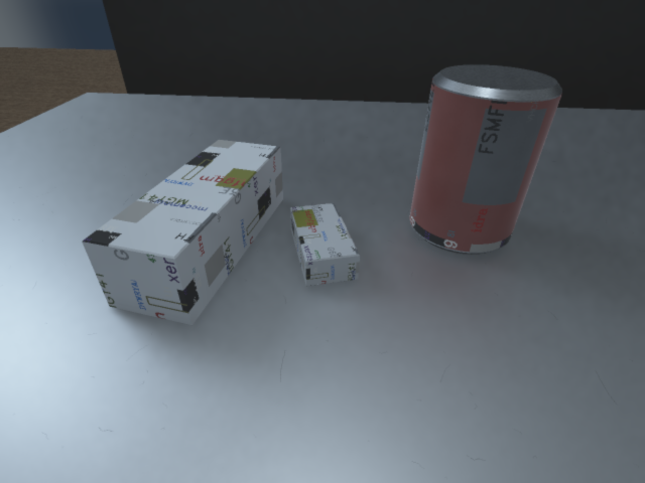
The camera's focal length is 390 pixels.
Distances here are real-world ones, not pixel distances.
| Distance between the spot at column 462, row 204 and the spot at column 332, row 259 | 9.1 cm |
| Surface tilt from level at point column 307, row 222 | 0 deg |
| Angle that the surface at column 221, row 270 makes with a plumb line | 0 deg |
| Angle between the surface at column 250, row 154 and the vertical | 90 deg |
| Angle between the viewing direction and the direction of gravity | 55 deg |
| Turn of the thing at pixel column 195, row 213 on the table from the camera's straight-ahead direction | 14 deg |
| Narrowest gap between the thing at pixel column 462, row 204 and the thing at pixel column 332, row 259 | 5.5 cm |
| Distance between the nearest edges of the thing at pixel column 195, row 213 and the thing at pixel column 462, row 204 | 10.6 cm |
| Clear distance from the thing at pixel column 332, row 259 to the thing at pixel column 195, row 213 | 2.1 cm |
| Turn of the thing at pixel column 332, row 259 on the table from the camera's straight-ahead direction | 13 deg |
